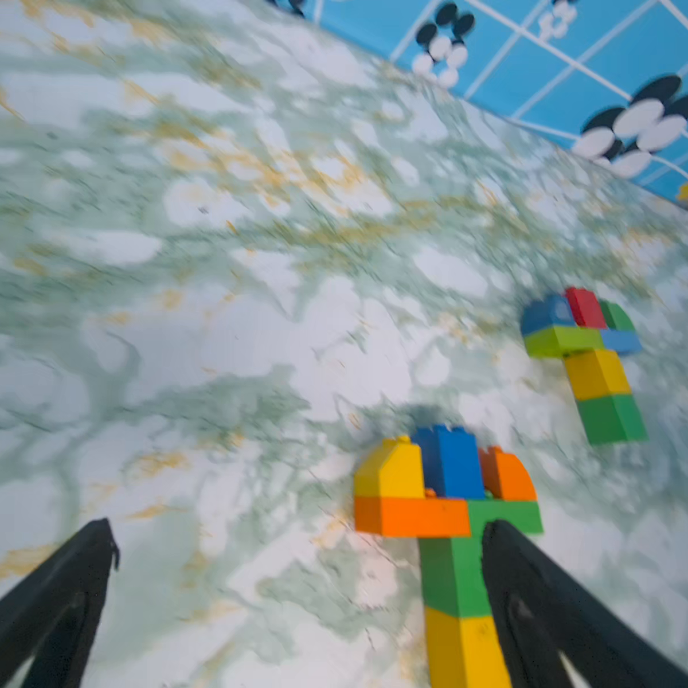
If a crop box centered on the green brick near (610, 414) were slid until it was centered on the orange oblong brick near (395, 517), would it slide left or right?
left

Mirror the photo across its vertical centre line. From the orange oblong brick near (395, 517), which way is the green brick near (610, 414) now, left or right?
left

If the orange oblong brick near (395, 517) and the green brick near (610, 414) swapped places, would the orange oblong brick near (395, 517) look smaller to the camera afterward?
yes

